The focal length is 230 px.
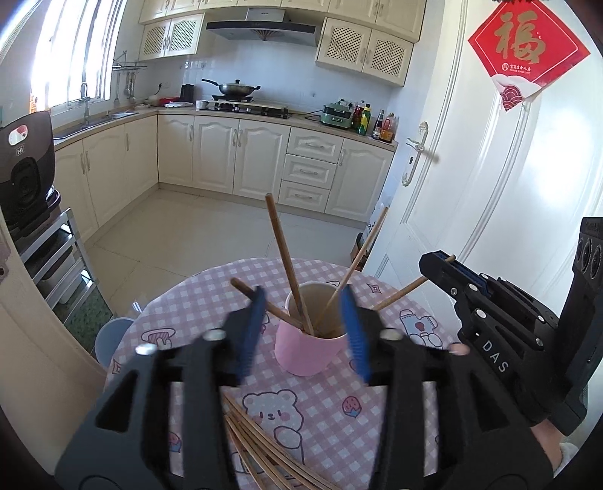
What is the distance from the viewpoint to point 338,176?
5.817 ft

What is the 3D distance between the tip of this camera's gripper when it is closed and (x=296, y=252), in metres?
1.446

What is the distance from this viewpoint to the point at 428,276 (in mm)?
150

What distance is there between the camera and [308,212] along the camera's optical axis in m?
1.972

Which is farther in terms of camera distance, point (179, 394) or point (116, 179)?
point (116, 179)

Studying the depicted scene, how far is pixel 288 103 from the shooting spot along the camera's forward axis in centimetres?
195.0

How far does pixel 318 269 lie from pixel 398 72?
188.7 centimetres

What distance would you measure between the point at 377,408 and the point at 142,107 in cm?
256.0

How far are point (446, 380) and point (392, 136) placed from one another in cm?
193.5

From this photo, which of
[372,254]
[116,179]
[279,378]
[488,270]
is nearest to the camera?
[279,378]

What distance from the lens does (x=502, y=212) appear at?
0.373 metres

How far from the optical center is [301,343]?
0.703 ft

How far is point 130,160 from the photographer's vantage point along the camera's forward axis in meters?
1.386

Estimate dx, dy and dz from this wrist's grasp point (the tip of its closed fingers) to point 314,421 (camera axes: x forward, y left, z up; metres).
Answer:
(0.080, -0.014, -0.192)

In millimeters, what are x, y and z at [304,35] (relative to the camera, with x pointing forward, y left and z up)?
(1324, -7, 1519)

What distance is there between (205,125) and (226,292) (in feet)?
5.562

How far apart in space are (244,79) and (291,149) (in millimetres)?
967

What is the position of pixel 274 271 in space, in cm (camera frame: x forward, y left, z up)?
(41.6, 5.3, -7.0)

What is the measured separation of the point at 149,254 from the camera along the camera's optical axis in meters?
1.247

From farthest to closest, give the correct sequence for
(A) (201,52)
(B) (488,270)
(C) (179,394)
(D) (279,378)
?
(A) (201,52) → (B) (488,270) → (D) (279,378) → (C) (179,394)

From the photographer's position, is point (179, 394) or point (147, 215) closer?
point (179, 394)

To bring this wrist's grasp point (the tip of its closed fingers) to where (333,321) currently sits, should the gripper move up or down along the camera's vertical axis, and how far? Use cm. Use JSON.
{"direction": "down", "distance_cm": 6.8}

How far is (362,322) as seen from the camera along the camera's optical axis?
85 millimetres

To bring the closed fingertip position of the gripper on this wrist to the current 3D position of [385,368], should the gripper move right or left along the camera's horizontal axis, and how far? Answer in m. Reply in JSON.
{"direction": "right", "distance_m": 0.026}

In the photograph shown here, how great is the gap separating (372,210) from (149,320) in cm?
185.2

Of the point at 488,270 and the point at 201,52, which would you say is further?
the point at 201,52

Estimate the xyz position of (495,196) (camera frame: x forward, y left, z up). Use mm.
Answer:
(389, -436, 81)
